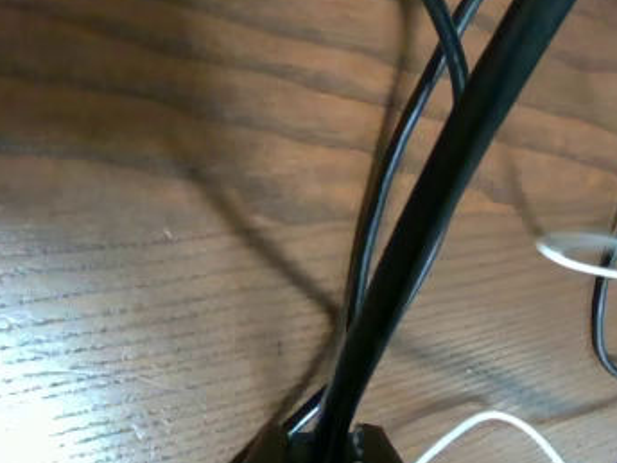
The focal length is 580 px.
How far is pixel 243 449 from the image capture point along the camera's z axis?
0.557ft

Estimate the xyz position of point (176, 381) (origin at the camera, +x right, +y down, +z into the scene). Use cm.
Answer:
(-3.4, 3.9, 15.1)

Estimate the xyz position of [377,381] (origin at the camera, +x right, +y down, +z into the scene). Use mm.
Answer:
(23, 50, 194)

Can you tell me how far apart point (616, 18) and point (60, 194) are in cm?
20.3

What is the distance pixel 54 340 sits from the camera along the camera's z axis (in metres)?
0.131

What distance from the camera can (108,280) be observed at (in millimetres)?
135

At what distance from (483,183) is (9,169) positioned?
0.471ft

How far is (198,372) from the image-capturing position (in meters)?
0.154

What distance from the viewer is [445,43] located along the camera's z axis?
0.543 feet

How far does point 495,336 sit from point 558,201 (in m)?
0.058

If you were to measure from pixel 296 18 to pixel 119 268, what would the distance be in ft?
0.241

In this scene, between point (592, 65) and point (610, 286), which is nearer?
point (592, 65)

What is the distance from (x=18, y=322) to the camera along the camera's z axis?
12.6cm

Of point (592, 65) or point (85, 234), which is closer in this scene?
point (85, 234)

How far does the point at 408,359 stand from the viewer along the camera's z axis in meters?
0.200

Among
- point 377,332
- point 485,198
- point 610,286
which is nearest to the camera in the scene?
point 377,332

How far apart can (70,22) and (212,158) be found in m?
0.041

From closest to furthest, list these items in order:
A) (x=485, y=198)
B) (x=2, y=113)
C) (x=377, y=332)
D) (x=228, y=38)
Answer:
(x=377, y=332)
(x=2, y=113)
(x=228, y=38)
(x=485, y=198)

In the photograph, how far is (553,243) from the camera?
231mm

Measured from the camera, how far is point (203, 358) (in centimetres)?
15.4

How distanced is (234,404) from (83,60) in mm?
97

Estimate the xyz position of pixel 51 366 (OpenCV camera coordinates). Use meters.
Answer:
(-0.058, 0.031, 0.132)

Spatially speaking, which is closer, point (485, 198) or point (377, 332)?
point (377, 332)
